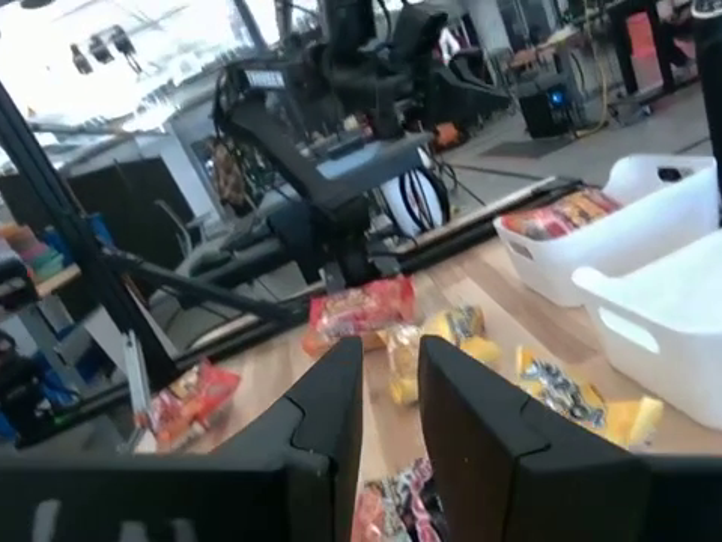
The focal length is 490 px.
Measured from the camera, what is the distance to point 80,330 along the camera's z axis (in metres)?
2.893

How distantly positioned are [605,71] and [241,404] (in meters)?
6.135

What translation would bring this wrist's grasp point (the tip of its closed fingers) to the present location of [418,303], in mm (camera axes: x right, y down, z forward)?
(73, 26, 576)

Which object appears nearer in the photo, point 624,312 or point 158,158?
point 624,312

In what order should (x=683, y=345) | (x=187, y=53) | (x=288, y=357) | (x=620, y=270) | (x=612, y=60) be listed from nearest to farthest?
(x=683, y=345) → (x=620, y=270) → (x=288, y=357) → (x=187, y=53) → (x=612, y=60)

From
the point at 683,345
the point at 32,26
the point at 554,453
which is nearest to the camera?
the point at 554,453

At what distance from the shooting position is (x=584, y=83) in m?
5.535

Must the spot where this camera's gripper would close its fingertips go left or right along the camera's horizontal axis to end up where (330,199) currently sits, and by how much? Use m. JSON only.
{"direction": "left", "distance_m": 0.056}

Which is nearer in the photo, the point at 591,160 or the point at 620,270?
the point at 620,270

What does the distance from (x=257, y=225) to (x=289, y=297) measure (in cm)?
47.5

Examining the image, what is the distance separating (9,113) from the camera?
65.8 cm

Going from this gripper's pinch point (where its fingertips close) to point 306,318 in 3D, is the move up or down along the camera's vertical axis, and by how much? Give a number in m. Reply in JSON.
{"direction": "down", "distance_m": 0.061}

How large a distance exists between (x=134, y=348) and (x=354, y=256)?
0.374 m

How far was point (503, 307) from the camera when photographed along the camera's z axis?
1.836 ft

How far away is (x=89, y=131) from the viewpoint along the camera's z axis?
4.480 meters

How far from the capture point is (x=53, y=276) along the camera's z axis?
263.4cm

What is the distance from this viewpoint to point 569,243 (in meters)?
0.480

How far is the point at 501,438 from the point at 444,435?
22 millimetres

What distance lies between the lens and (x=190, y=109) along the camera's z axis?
15.644ft

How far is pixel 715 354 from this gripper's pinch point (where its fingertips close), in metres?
0.263

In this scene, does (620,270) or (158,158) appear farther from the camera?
(158,158)

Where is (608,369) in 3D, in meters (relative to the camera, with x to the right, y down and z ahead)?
(0.199, 0.080, 0.396)

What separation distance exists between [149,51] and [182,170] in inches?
44.68

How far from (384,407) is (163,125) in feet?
16.115

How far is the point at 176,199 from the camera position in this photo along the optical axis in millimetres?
4881

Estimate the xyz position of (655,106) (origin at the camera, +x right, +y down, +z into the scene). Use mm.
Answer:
(2932, -1646, 4916)

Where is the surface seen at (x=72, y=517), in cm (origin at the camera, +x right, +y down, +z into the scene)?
(-2.1, 1.8, 3.4)
